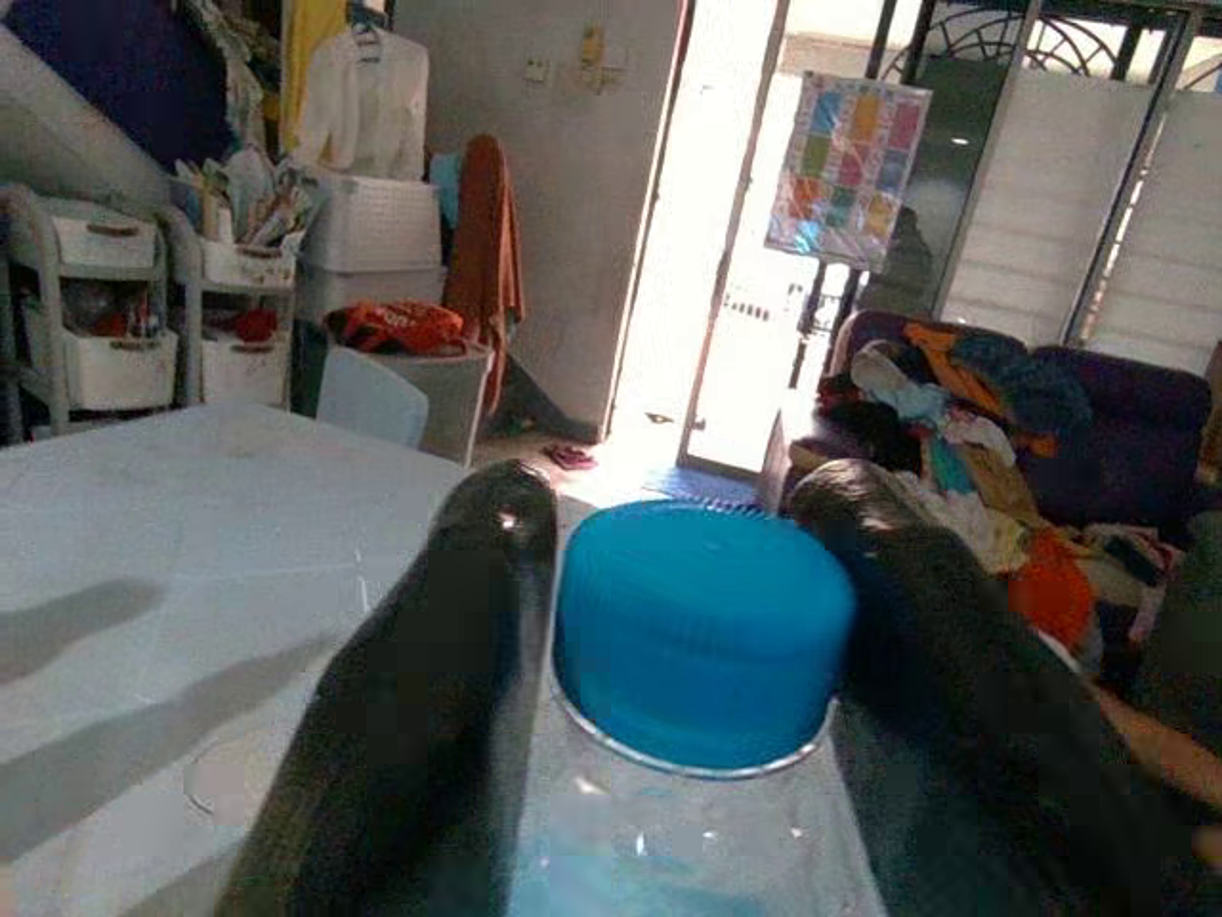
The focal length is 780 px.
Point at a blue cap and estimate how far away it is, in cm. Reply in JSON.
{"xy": [701, 619], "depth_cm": 7.0}
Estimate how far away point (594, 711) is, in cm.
7.5
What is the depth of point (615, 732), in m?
0.07
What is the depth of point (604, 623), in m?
0.07
